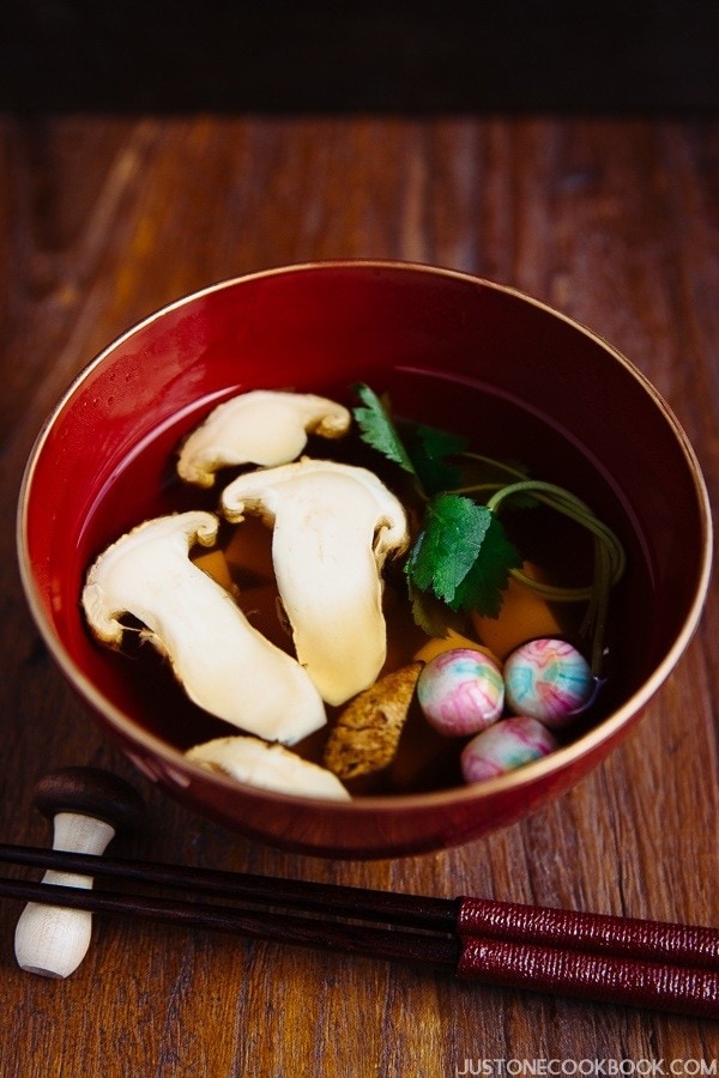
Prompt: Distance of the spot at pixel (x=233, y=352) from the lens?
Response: Along the camera's viewing axis, the spot at pixel (x=233, y=352) is 0.298 metres out.

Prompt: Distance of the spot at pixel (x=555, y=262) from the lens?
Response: Along the camera's viewing axis, the spot at pixel (x=555, y=262) is 0.370 metres out.

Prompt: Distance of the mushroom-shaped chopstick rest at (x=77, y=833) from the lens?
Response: Along the camera's viewing axis, the mushroom-shaped chopstick rest at (x=77, y=833) is 0.266 metres out.

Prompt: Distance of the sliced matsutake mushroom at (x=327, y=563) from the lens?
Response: Along the camera's viewing axis, the sliced matsutake mushroom at (x=327, y=563) is 0.274 metres out.

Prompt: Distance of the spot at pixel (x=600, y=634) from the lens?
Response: Along the camera's viewing axis, the spot at pixel (x=600, y=634) is 0.277 metres out.

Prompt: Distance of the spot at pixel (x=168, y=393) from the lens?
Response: Along the camera's viewing axis, the spot at pixel (x=168, y=393) is 0.295 metres out.

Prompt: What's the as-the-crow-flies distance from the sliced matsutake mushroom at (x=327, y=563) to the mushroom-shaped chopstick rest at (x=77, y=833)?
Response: The distance from the sliced matsutake mushroom at (x=327, y=563) to the mushroom-shaped chopstick rest at (x=77, y=833) is 0.064 metres.

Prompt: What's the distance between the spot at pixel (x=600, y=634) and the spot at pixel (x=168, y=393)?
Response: distance from the spot at pixel (x=600, y=634) to the spot at pixel (x=168, y=393) is roughly 0.094 metres

